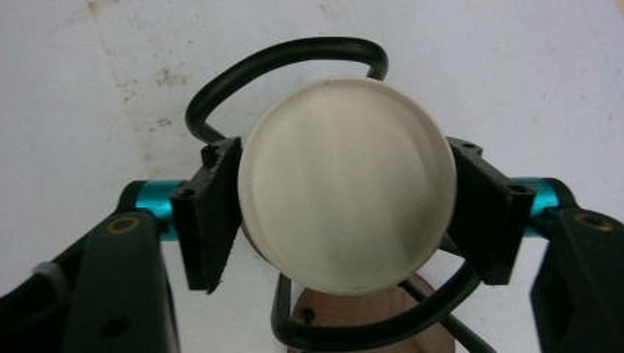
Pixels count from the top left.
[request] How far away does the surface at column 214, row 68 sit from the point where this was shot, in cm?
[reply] That's 22.2 centimetres.
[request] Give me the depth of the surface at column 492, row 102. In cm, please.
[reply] About 22.8 centimetres.
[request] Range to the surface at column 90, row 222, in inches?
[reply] 8.3 inches or so.
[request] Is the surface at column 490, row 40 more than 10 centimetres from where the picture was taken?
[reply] Yes
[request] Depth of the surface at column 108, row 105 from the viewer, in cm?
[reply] The camera is 21.7 centimetres from the surface at column 108, row 105.
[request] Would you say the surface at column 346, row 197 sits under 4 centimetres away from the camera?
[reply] No
